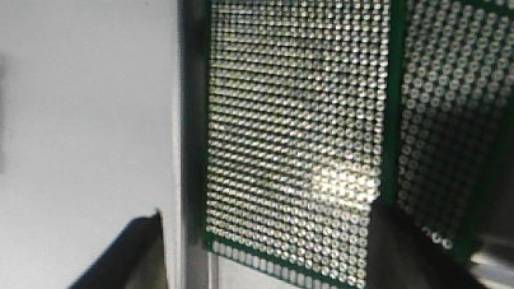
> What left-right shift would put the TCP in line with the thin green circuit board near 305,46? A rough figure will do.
1 cm to the right
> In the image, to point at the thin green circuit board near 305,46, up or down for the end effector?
up
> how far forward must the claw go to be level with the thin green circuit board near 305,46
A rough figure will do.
5 cm
